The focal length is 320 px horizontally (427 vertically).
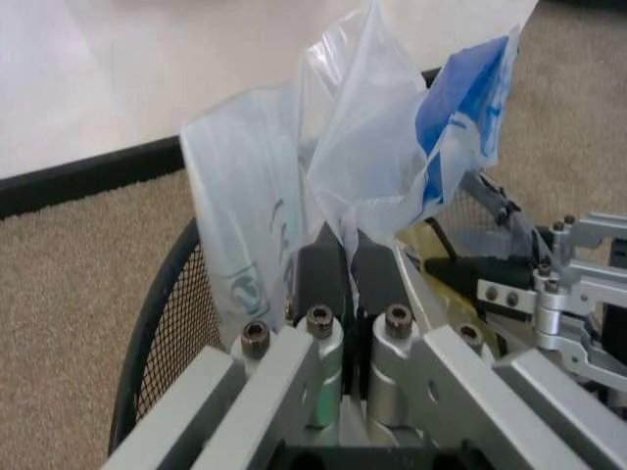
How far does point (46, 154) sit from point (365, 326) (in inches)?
17.98

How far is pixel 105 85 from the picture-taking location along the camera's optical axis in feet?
1.16

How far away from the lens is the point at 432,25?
1.564ft

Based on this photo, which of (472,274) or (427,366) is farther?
(472,274)

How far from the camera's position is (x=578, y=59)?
0.69 metres

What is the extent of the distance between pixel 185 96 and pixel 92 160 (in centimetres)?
14.1

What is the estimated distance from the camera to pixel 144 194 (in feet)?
1.51

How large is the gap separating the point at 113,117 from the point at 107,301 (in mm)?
172

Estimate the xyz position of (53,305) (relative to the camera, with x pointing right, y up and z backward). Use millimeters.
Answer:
(-325, -63, -393)

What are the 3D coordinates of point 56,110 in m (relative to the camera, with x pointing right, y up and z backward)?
(-0.288, 0.108, -0.352)

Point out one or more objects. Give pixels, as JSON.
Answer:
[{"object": "black mesh trash bin", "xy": [158, 328]}, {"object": "bag", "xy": [363, 148]}]

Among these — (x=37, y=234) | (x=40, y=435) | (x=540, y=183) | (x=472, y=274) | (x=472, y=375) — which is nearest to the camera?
(x=472, y=375)

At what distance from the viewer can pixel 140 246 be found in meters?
0.43

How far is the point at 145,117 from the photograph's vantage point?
400mm

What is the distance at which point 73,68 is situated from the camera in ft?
1.08

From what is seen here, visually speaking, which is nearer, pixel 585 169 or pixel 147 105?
pixel 147 105

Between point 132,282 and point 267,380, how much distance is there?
412 millimetres

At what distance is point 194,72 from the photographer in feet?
1.26
